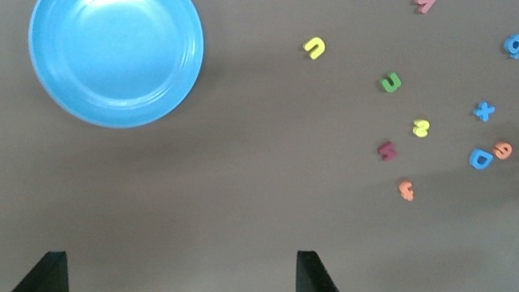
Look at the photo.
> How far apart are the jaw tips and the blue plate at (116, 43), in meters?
Around 0.350 m.
